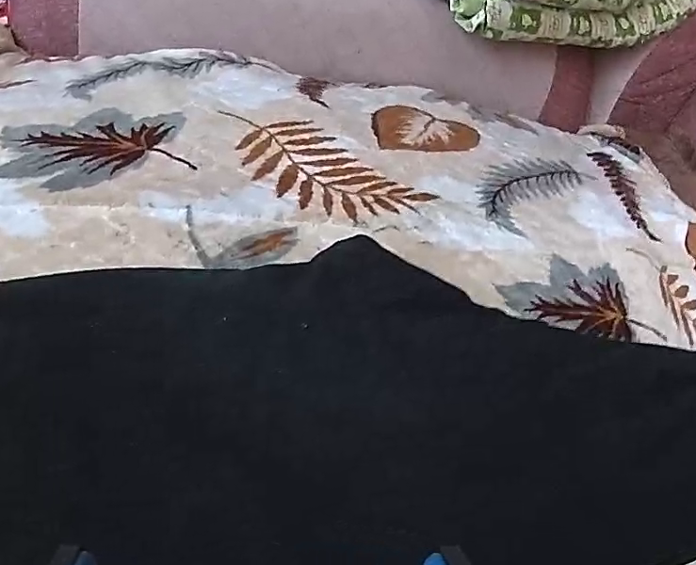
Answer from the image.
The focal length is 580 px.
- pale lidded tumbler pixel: Pale lidded tumbler not found
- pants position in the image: (265, 429)
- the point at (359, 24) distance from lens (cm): 67.1
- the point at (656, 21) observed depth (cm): 71.0
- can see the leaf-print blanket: YES
